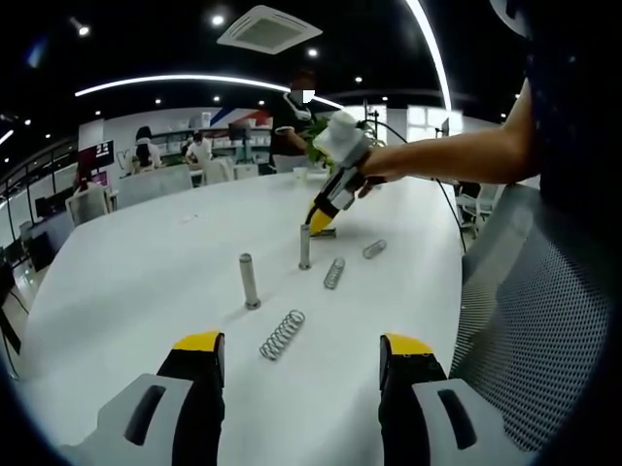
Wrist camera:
From the camera, the point at (315, 158) is more distant than the point at (156, 262) by 610 millimetres.
The picture puts the point at (388, 206) at a depth of 603 millimetres.
In this photo, of the point at (149, 226) and the point at (348, 385), the more distant one is the point at (149, 226).
